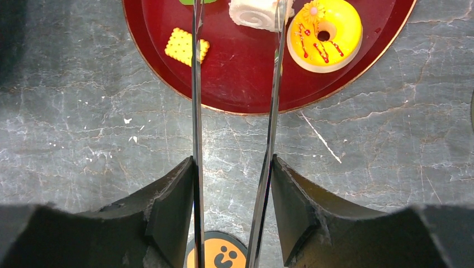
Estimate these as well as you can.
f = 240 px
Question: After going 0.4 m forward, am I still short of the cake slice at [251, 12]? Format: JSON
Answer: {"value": false}

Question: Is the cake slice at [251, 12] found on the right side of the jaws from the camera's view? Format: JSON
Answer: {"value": true}

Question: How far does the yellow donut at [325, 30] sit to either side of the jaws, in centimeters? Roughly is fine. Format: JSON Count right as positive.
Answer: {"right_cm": 9}

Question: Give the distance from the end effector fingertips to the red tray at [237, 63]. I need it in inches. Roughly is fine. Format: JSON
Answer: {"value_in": 6}

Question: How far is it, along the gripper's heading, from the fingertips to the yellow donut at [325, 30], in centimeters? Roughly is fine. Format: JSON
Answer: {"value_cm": 14}

